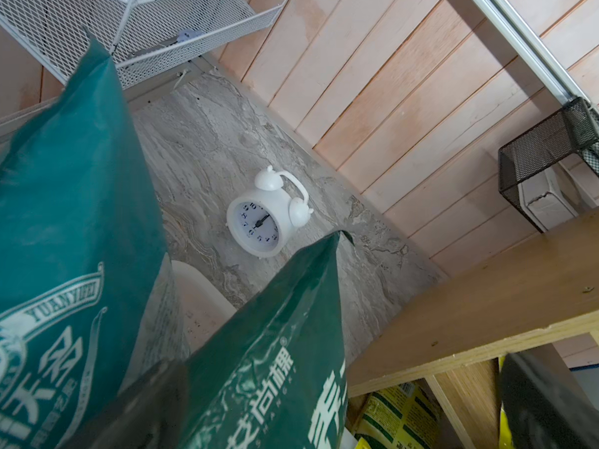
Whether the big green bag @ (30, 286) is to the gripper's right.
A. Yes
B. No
B

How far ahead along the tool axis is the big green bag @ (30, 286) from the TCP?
1.6 centimeters

